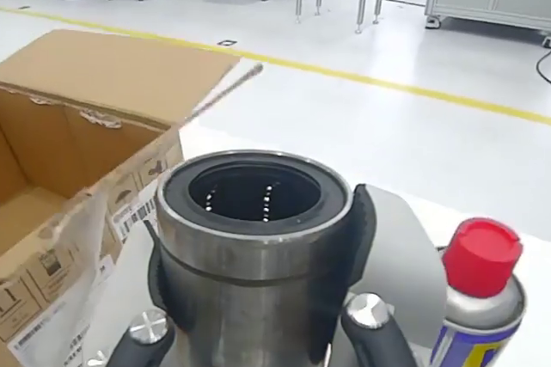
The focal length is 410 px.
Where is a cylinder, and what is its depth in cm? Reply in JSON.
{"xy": [252, 229], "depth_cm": 9.1}
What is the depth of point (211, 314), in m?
0.100
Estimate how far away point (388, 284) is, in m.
0.089
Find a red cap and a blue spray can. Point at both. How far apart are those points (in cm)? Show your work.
Red cap: pixel (481, 254), depth ≈ 19.9 cm
Blue spray can: pixel (485, 298), depth ≈ 21.0 cm
Offset across the image ≈ 2.5 cm
Depth offset = 21.0 - 19.9 = 1.1 cm
Distance = sqrt(offset across the image^2 + depth offset^2) = sqrt(2.5^2 + 1.1^2) = 2.7 cm
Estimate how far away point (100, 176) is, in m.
0.476
